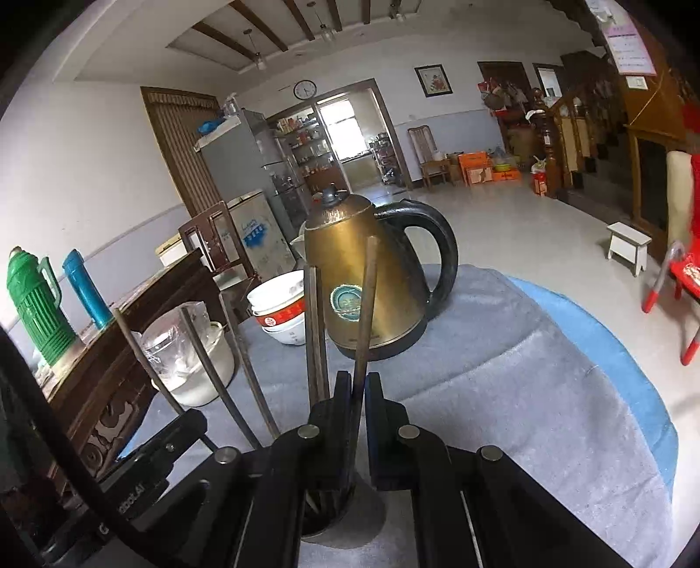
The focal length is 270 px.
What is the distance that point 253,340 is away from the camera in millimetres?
545

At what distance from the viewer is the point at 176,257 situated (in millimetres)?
1469

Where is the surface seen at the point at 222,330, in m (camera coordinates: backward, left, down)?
(-0.443, 0.239, 0.041)

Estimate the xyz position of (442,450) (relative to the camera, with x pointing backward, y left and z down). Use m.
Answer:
(-0.074, -0.028, 0.045)

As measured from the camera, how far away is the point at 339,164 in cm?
395.4

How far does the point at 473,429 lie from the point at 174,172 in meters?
2.795

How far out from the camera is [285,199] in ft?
9.091

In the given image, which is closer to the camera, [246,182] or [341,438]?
[341,438]

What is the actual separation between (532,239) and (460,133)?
2990 mm

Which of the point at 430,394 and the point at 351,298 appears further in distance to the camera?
the point at 351,298

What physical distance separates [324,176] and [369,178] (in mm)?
854

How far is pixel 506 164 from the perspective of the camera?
3.167 m

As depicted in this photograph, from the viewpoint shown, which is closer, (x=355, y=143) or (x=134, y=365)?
(x=134, y=365)

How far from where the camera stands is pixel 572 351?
0.789 ft

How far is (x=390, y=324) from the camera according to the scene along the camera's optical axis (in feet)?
1.142

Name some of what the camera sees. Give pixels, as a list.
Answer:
- cup [346,524]

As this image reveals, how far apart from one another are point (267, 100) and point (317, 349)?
15.720ft

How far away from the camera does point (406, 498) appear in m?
0.204
